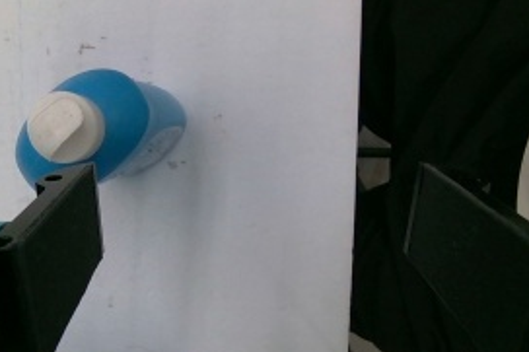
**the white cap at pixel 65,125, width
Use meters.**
0.033m

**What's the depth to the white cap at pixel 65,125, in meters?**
0.189m

